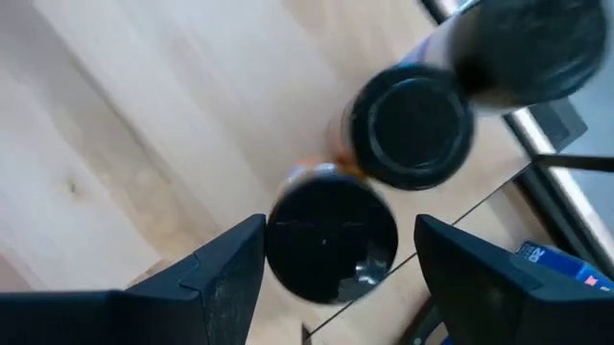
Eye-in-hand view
Please tell me the depth of the surface at [69, 149] as seen from the camera. Answer in cm. No need to be exact. Return JSON. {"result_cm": 25}
Need depth of the surface at [229, 215] from the camera. Answer in cm. No need to be exact. Return JSON. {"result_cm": 21}
Which is the more faraway one, the surface at [534, 244] or the surface at [472, 191]? Return JSON. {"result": "surface at [534, 244]"}
I need to know: is the surface at [290, 241] nearer the camera than the surface at [219, 182] is? Return JSON. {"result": true}
What's the 3D distance the surface at [229, 215] to the surface at [69, 149]? Answer in cm. No need to be exact. Return JSON. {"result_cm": 15}
How much distance separates the camera from the surface at [349, 76]? Answer in cm. No need to be exact. Return JSON. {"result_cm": 21}
need distance the surface at [472, 191] to the surface at [219, 182]
Answer in cm. No need to be exact. Return JSON. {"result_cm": 17}
